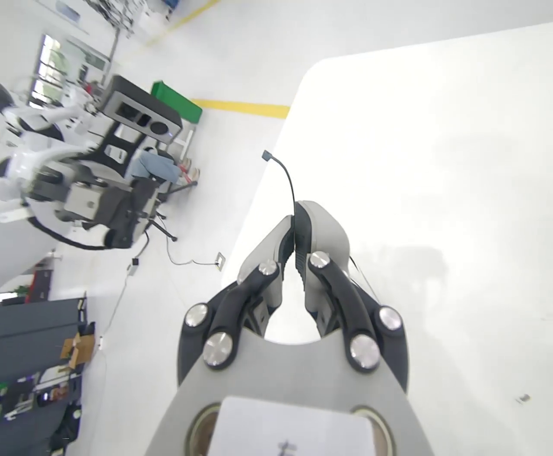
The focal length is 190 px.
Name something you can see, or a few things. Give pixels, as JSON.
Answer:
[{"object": "black zip tie", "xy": [288, 176]}]

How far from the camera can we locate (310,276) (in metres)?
0.084

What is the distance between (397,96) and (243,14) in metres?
2.810

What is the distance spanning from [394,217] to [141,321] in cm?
320.9

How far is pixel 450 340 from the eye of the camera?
22.0 cm

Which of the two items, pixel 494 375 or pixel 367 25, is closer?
pixel 494 375

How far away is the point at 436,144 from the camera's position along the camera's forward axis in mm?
264

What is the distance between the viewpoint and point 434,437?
0.213 meters

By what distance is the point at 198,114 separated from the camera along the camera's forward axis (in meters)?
2.284

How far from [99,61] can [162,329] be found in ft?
20.155

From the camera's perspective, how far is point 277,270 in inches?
3.23

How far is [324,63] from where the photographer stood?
1.374 ft

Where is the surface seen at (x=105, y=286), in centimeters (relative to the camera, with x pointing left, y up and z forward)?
(330.0, -129.9, 339.5)

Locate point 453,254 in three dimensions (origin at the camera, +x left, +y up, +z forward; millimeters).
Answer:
(-193, -50, 232)

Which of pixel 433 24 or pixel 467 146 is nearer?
pixel 467 146

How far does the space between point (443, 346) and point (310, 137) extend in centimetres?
38.9

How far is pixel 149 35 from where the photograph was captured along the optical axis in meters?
3.861
